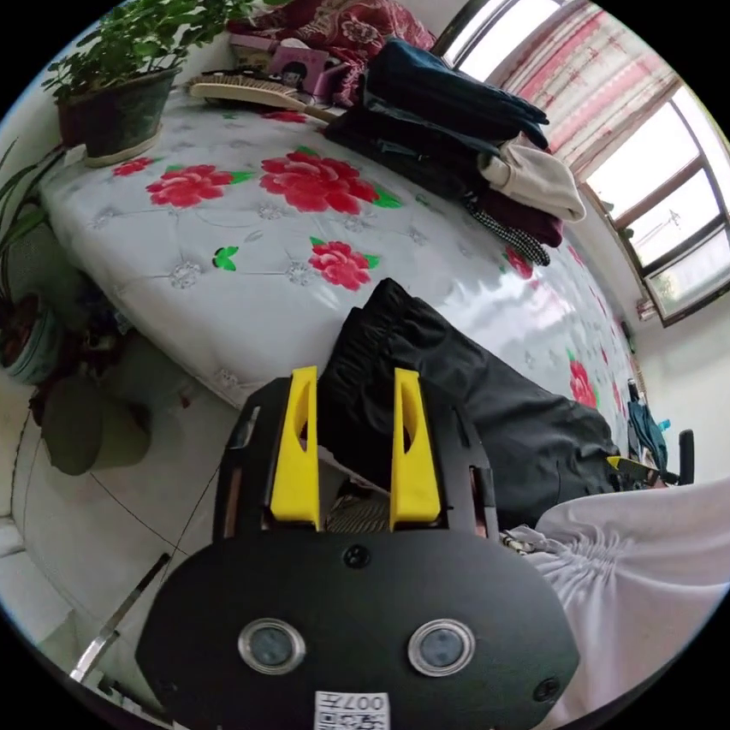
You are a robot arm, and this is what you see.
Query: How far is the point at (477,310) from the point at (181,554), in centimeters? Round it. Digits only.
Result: 129
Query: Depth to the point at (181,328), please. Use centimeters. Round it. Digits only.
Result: 20
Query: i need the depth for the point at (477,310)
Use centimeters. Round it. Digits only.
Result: 37
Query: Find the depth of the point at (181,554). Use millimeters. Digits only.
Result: 611
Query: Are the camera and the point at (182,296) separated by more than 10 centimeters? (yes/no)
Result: yes
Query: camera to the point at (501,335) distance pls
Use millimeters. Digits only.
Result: 374
